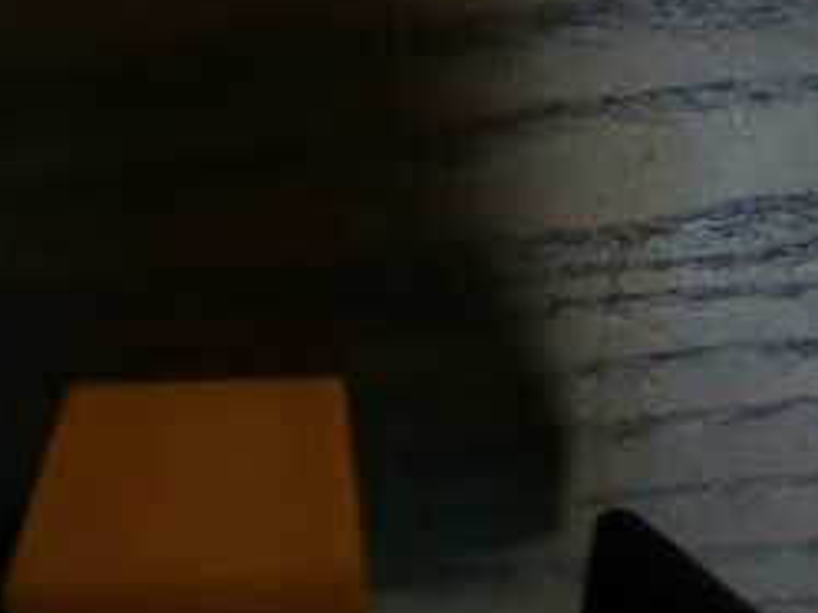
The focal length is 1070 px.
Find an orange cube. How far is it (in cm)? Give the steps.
Position in the image: (189, 584)
Opposite edges: (11, 573), (364, 573)
Span in pixels = 364 - 11 = 353 px
True span ~ 2.3 cm
Depth = focal length * true span / span in pixels = 1070 * 2.3 / 353 = 7.0 cm
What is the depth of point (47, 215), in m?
0.091
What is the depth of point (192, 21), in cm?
8.6
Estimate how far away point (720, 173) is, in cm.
9.2
